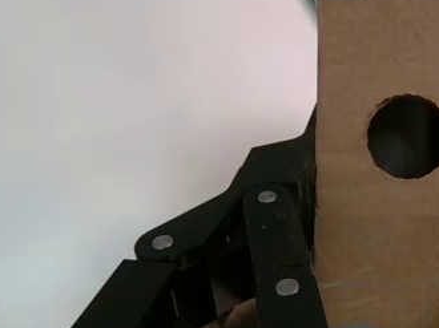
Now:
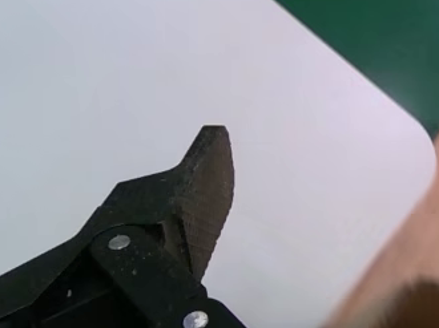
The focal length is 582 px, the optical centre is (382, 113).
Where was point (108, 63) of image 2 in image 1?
out of view
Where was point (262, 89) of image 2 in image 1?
[253, 32]
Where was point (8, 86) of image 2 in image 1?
out of view
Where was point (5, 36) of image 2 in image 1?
out of view
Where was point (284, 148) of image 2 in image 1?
[256, 81]
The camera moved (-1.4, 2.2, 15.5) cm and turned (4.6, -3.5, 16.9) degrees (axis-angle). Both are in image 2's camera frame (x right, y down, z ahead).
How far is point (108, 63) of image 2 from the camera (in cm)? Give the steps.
Same point in image 1: out of view, so can't triangulate
Estimated depth ≈ 46.8 cm
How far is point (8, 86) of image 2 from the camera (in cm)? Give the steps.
Same point in image 1: out of view, so can't triangulate
Estimated depth ≈ 44.0 cm
